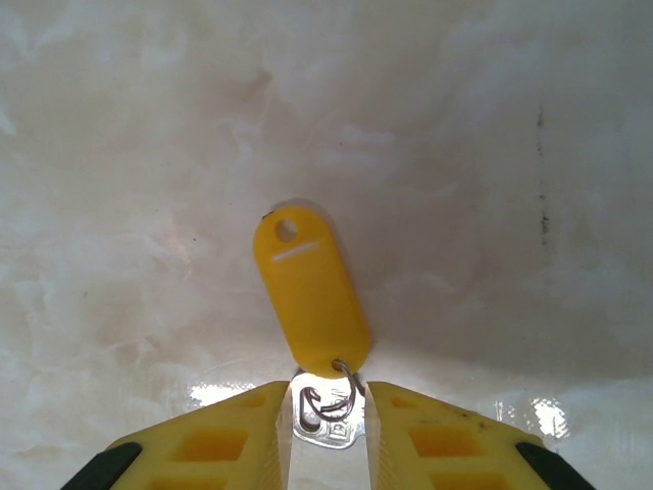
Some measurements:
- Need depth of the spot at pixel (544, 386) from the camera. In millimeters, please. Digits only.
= 102
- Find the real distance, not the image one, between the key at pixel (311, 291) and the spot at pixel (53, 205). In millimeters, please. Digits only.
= 89
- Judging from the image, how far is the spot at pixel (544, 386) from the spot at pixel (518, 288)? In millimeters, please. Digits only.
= 27
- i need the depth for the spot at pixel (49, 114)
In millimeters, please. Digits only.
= 121
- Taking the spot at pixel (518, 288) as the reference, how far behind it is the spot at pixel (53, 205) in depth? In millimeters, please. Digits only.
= 27
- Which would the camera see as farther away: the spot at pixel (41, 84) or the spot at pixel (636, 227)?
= spot at pixel (41, 84)
